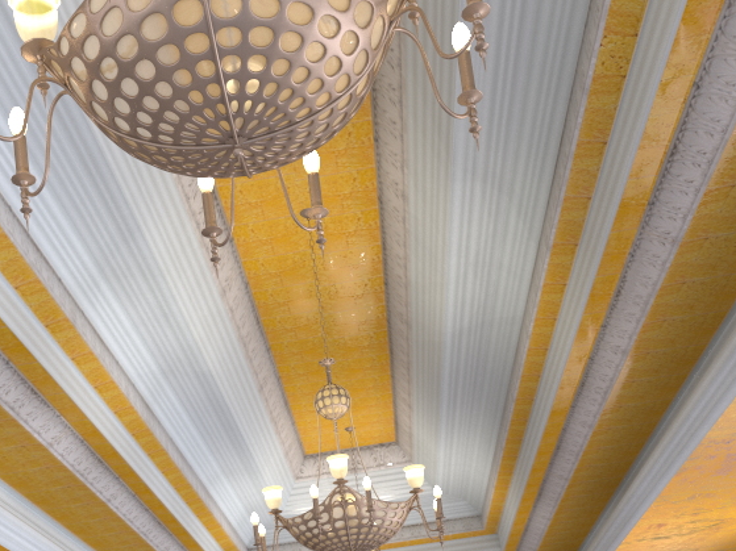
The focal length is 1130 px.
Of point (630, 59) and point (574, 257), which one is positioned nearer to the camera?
point (630, 59)

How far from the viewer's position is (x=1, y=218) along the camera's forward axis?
5.06 metres

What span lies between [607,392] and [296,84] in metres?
5.10

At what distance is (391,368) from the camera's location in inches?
368

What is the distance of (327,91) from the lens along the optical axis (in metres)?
2.51

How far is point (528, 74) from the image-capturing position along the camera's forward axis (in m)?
5.26

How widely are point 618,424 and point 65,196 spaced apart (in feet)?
13.3

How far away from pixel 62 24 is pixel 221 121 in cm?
246

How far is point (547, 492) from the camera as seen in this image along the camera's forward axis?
9.39 metres

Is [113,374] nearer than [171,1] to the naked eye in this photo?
No

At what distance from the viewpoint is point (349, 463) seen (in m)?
11.1

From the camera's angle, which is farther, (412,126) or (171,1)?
(412,126)

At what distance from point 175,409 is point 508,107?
3521mm

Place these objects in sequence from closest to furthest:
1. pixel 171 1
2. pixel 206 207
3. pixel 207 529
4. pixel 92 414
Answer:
1. pixel 171 1
2. pixel 206 207
3. pixel 92 414
4. pixel 207 529

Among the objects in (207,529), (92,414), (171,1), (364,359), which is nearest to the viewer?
(171,1)

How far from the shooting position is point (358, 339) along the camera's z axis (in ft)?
28.8

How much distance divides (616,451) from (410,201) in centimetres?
287

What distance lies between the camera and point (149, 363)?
7215 mm

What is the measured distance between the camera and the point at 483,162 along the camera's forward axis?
5.88m

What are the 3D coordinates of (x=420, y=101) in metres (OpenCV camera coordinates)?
(0.23, -0.75, 5.70)

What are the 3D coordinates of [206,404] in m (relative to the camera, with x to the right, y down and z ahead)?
(-1.15, 0.88, 8.14)

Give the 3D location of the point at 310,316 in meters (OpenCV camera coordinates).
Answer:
(-0.41, 0.28, 8.28)

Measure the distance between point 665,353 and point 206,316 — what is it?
273 centimetres
